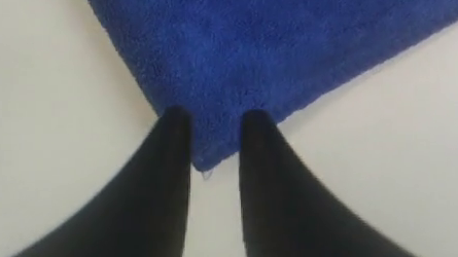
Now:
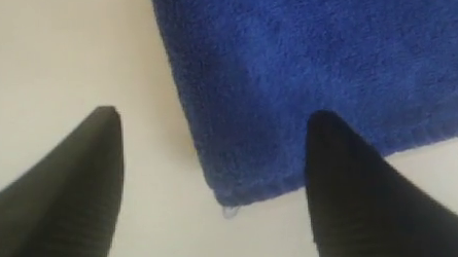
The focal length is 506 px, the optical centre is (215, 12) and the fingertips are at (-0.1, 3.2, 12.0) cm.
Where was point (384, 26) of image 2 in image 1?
[289, 0]
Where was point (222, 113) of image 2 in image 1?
[180, 100]
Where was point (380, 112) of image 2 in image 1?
[305, 67]
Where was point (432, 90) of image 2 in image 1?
[341, 39]
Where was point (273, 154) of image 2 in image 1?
[225, 119]
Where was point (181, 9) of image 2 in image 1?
[128, 30]
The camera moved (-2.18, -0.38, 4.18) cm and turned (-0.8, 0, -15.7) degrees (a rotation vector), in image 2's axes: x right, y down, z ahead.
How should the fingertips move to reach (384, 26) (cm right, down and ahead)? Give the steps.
Match in image 1: (289, 0)
Lens distortion: small
Corrected for the turn = (289, 0) rotated by (0.8, 0, 15.7) degrees = (290, 13)
Shift in x = 290 - 384 = -94 px
Pixels from centre = 290 - 215 = 75 px
Depth = (focal length * move right - pixels from centre * move ahead) / shift = (506 * (-2.18) - 75 * 4.18) / (-94) = (-1103.08 - 313.5) / (-94) = -1416.58 / (-94) = 15.1 cm
Right of the camera = (x - centre x) * depth / focal length = (384 - 215) * 15.1 / 506 = 5.0 cm
Down from the camera = (y - centre y) * depth / focal length = (26 - 12) * 15.1 / 506 = 0.4 cm
Offset = (right, down, depth) - fingertips = (5.0, 0.4, 15.1) - (-0.1, 3.2, 12.0) = (5.1, -2.8, 3.1) cm
Between the fingers? no
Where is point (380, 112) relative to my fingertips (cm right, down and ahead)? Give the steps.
Match in image 1: (305, 67)
Lens distortion: small
Corrected for the turn = (305, 67) rotated by (0.8, 0, 15.7) degrees = (288, 82)
Shift in x = 288 - 380 = -92 px
Pixels from centre = 288 - 215 = 73 px
Depth = (focal length * move right - pixels from centre * move ahead) / shift = (506 * (-2.18) - 73 * 4.18) / (-92) = (-1103.08 - 305.14) / (-92) = -1408.22 / (-92) = 15.3 cm
Right of the camera = (x - centre x) * depth / focal length = (380 - 215) * 15.3 / 506 = 5.0 cm
Down from the camera = (y - centre y) * depth / focal length = (112 - 12) * 15.3 / 506 = 3.0 cm
Offset = (right, down, depth) - fingertips = (5.0, 3.0, 15.3) - (-0.1, 3.2, 12.0) = (5.1, -0.2, 3.3) cm
Between the fingers? no
